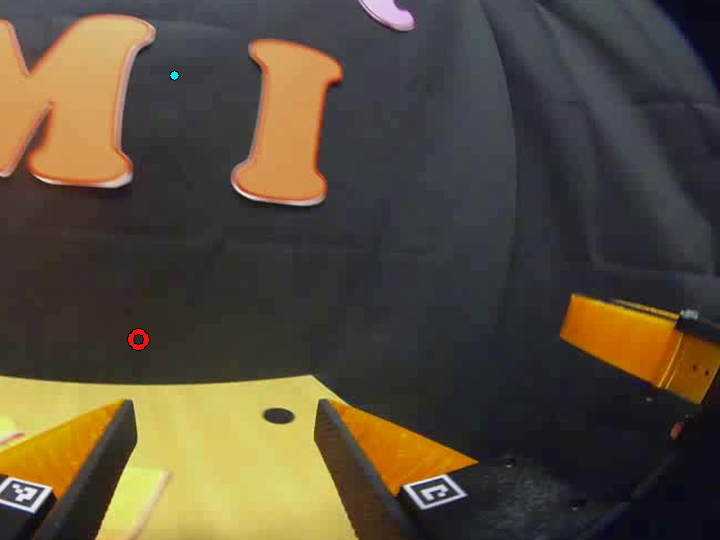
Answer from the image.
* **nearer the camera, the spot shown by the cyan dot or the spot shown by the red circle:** spot shown by the cyan dot
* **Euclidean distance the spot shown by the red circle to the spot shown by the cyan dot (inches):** 19
